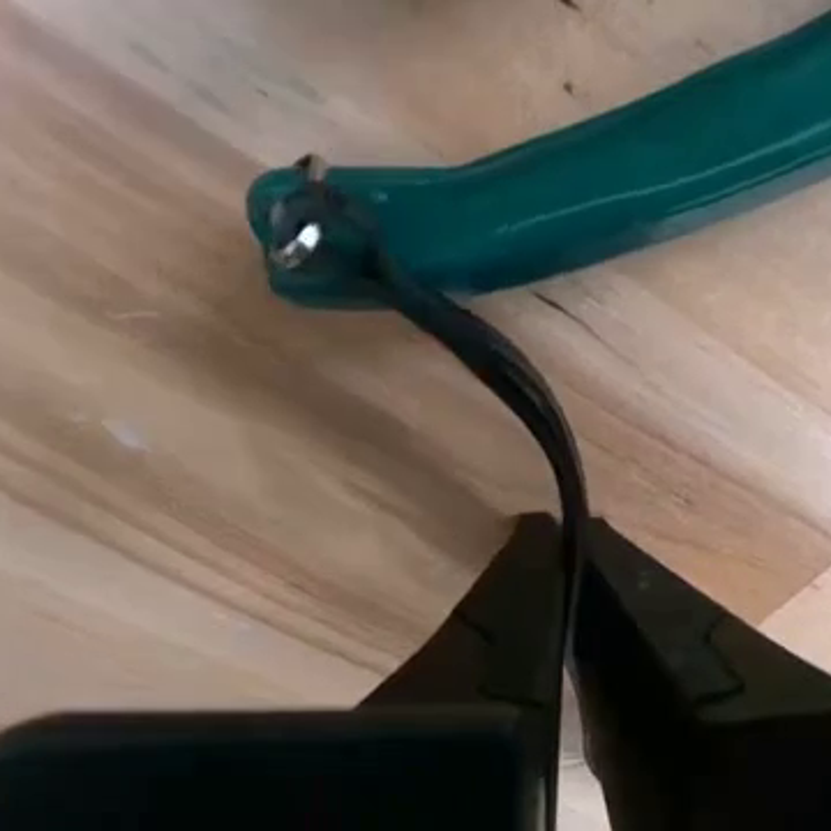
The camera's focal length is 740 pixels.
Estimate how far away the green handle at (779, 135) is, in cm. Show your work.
Real size ~ 1.4 cm
Endpoints: (752, 50), (796, 186)
Size in pixels = sqrt((796 - 752)**2 + (186 - 50)**2) = 143 px
Distance = focal length * real size / size in pixels = 740 * 1.4 / 143 = 7.2 cm
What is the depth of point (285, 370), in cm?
8.7
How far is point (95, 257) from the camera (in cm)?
7.9
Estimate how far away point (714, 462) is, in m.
0.10
